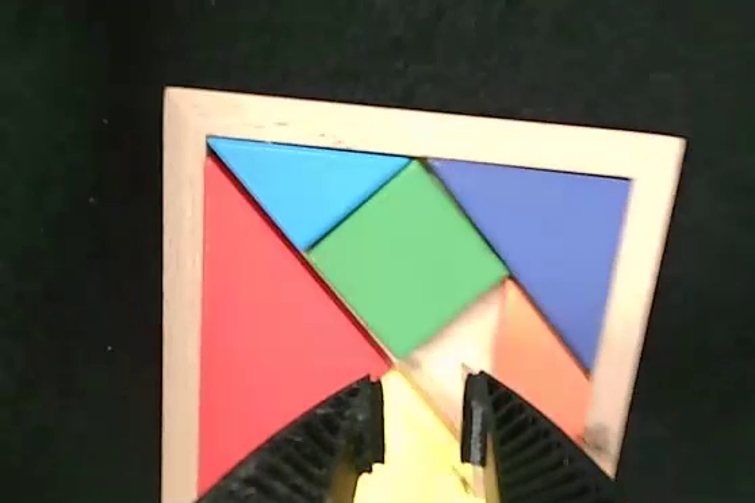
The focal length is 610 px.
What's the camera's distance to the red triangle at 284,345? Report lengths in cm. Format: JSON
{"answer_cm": 16.3}
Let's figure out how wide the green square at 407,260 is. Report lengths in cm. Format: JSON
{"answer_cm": 3.8}
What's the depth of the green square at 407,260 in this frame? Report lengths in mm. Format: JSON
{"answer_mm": 159}
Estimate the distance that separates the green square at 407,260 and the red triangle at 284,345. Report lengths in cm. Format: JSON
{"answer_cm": 4.0}
